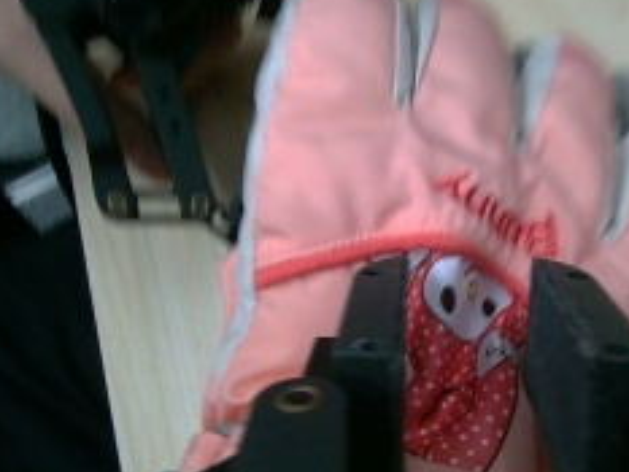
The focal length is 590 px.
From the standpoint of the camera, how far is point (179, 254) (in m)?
0.241

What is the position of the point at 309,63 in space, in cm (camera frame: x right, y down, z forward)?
(-0.1, -3.7, 12.8)

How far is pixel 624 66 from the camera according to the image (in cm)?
20.5

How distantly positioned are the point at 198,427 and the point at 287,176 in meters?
0.117

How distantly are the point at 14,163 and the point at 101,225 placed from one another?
1014mm

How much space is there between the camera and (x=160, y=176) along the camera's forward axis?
0.653 feet

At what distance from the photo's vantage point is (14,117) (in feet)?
4.040

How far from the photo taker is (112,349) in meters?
0.231

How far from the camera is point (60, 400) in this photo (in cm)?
32.5

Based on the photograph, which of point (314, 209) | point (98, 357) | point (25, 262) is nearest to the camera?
point (314, 209)

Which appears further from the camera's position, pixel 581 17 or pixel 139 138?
pixel 581 17

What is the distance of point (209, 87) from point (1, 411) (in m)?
0.197

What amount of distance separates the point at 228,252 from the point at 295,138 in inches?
4.56

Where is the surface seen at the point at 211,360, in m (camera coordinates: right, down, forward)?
(-0.035, 0.044, 0.212)

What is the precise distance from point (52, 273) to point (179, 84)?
0.210m

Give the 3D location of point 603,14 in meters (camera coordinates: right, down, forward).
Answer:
(0.113, -0.088, 0.219)

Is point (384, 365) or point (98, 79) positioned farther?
point (98, 79)

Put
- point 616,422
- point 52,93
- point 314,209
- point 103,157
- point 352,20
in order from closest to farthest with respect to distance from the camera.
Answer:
1. point 616,422
2. point 314,209
3. point 352,20
4. point 103,157
5. point 52,93

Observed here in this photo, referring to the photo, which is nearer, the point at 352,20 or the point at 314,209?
the point at 314,209

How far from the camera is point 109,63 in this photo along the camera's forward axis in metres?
0.194

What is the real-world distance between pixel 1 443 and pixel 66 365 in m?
0.046

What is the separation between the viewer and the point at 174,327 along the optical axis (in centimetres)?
22.5

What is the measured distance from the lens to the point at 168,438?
0.671 ft
